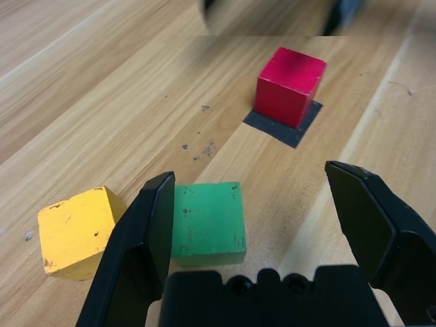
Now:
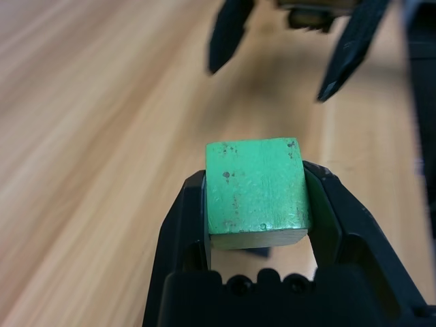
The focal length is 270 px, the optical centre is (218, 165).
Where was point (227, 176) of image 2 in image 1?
moved
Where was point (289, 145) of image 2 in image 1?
moved
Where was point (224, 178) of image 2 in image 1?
moved
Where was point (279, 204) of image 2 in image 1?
moved
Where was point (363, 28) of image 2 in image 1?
out of view
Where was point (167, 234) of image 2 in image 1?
on the gripper
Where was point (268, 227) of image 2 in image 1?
moved
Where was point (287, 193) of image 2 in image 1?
moved
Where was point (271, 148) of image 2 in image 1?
moved
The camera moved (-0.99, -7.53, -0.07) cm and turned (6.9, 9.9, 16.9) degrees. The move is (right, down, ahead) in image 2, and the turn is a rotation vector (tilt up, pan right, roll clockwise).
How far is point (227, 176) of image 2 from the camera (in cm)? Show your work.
Same point in image 1: it moved, so can't triangulate
Depth ~ 11.1 cm
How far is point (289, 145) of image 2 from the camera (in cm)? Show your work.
Same point in image 1: it moved, so can't triangulate
Depth ~ 11.6 cm
